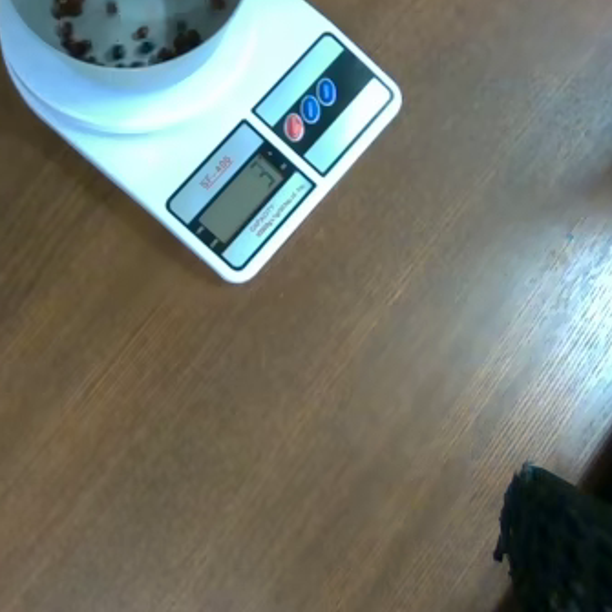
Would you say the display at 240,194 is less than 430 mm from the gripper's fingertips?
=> Yes
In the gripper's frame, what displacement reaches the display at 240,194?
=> Right: 2 mm, down: 28 mm, forward: 247 mm
